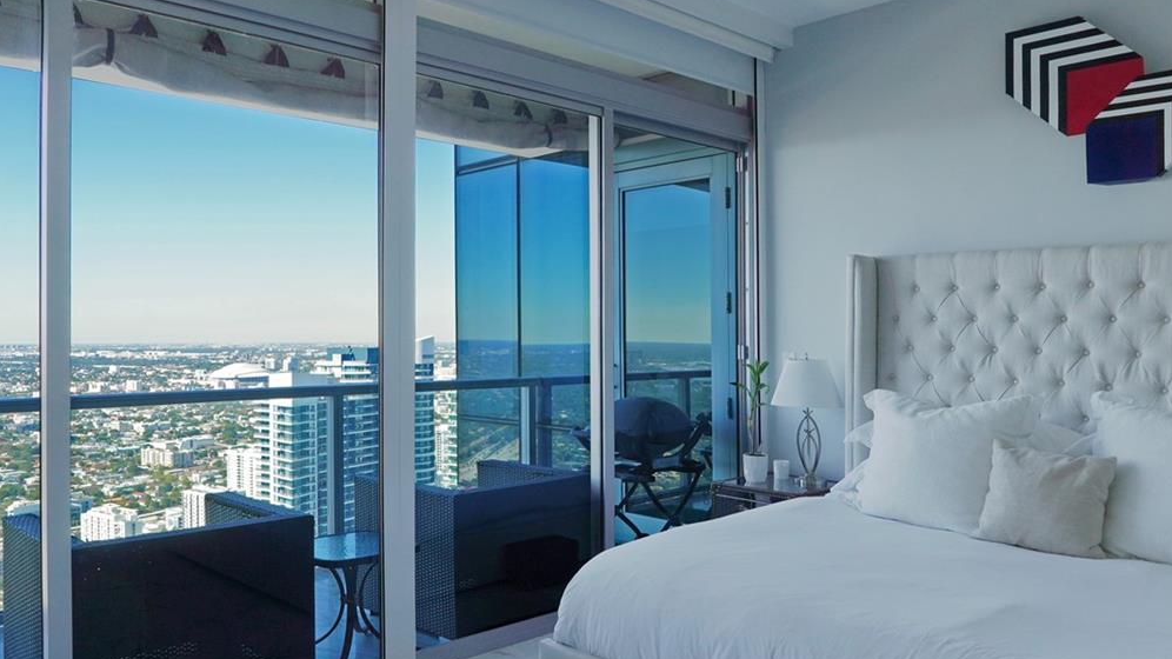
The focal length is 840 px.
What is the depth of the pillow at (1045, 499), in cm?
294.2
